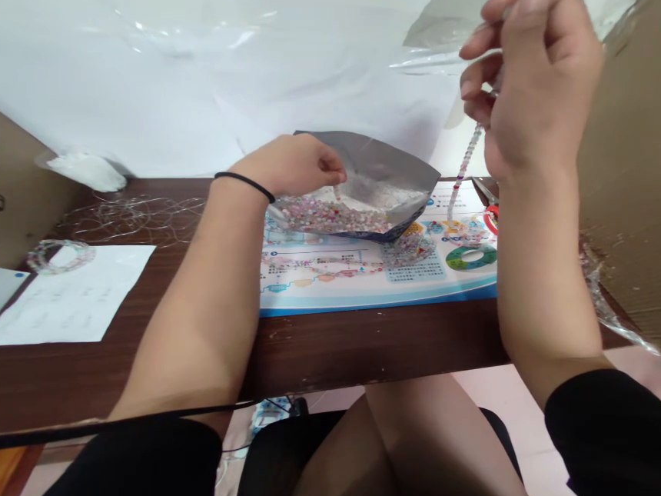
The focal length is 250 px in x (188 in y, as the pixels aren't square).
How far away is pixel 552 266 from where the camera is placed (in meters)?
0.157

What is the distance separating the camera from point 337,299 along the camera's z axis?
302mm

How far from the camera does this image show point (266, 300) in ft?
1.016

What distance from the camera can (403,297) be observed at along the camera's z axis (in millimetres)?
295

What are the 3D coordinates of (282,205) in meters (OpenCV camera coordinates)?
(-0.068, -0.084, 0.384)

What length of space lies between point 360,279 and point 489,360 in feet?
0.633

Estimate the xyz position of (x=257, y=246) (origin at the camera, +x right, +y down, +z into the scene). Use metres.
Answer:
(-0.058, -0.002, 0.219)

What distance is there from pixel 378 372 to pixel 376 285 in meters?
0.123

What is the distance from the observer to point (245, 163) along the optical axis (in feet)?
0.668

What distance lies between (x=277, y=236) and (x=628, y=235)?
1.488 ft

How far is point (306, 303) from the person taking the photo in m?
0.302

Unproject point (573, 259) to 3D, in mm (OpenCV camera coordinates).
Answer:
(184, 12, 155)

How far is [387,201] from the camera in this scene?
37.5 cm

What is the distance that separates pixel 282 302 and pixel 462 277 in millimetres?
233

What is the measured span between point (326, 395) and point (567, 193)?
3.219 feet

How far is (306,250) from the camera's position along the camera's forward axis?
349 mm

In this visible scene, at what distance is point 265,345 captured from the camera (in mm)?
279

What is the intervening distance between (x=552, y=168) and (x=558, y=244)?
7.4cm
